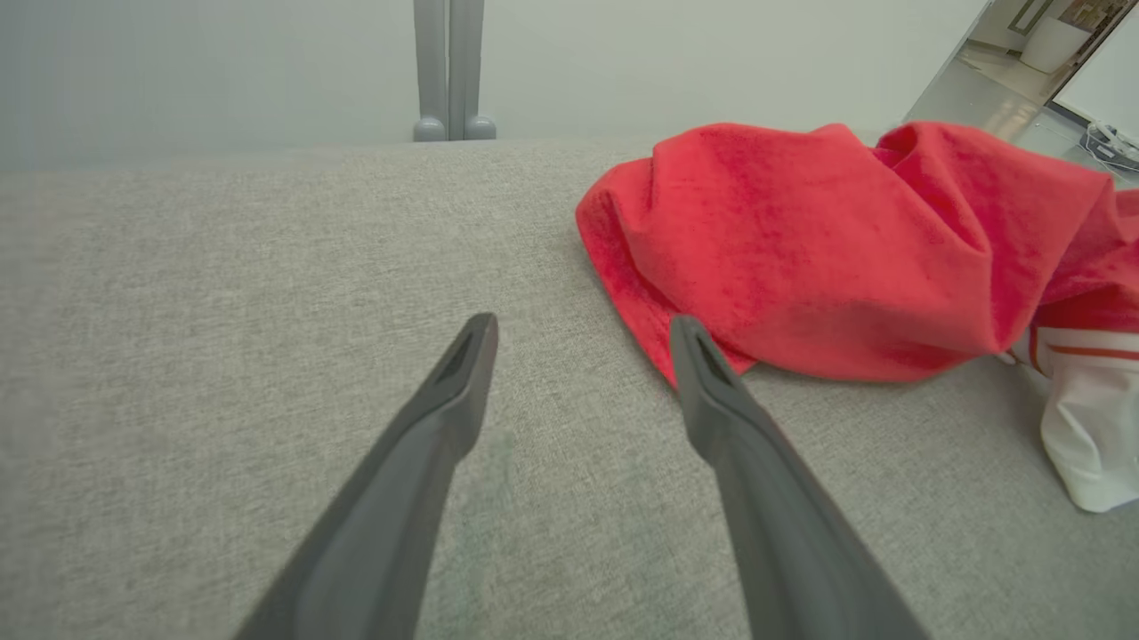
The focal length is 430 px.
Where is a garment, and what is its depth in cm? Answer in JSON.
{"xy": [845, 250], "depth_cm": 15.5}
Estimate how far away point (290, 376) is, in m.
0.148
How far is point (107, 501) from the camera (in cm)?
11.3
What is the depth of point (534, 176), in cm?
27.1
